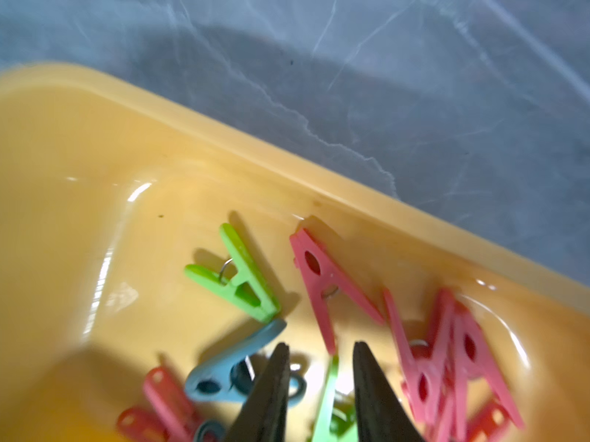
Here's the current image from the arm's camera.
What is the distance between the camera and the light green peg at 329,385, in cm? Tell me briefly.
Around 12.3 cm.

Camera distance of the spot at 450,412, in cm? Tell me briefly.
I'd say 10.7 cm.

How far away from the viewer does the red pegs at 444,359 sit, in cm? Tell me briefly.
10.6 cm or so.

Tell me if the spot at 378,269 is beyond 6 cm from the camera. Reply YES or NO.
YES

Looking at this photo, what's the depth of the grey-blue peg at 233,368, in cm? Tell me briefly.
It's roughly 12.5 cm from the lens.

